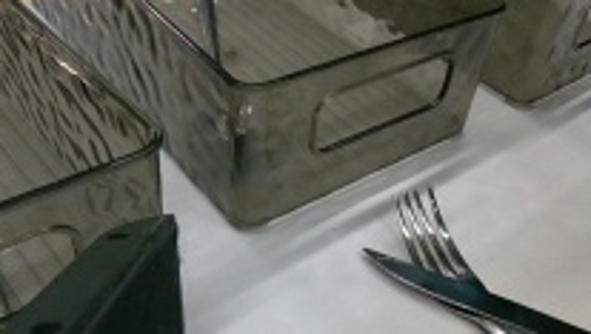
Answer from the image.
Question: I want to know how far the point at (49, 52) is from the camera. I need it in centimetres. Return JSON.
Answer: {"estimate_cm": 25.1}

Question: I want to know how far the point at (12, 167) is from the camera. I need it in centimetres. Return JSON.
Answer: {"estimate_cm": 29.5}

Question: I want to know how far the point at (92, 264) is from the camera. I need it in centimetres. Return JSON.
Answer: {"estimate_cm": 8.0}

Question: I want to know how far the point at (98, 175) is from the camera. I need it in centimetres. Return JSON.
Answer: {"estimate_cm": 18.7}

Question: I want to know how far the point at (58, 101) is from the camera. I need it in centimetres. Return JSON.
Answer: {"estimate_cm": 26.7}

Question: I want to know how far the point at (44, 249) is from the camera. I need it in centimetres. Return JSON.
Answer: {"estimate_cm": 26.1}

